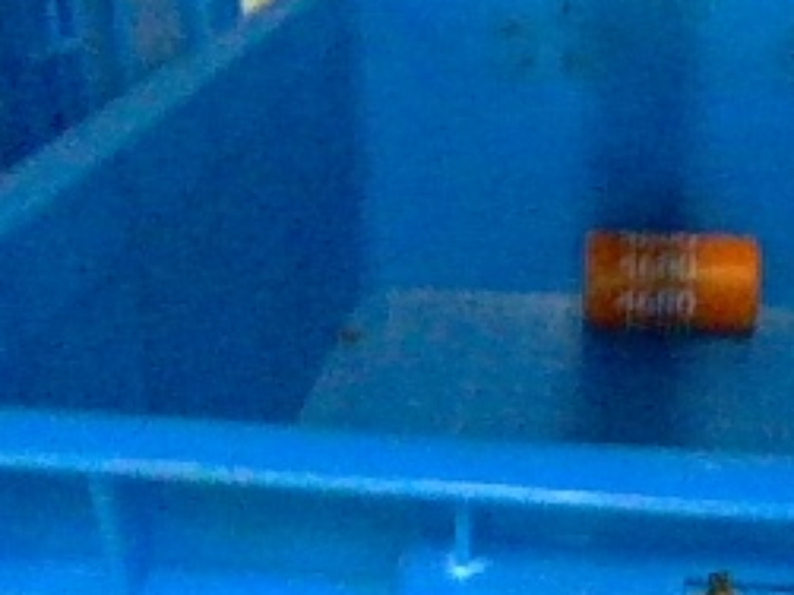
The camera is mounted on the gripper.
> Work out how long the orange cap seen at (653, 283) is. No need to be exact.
76 mm
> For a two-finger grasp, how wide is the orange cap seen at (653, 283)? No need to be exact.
42 mm
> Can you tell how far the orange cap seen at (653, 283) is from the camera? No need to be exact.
564 mm
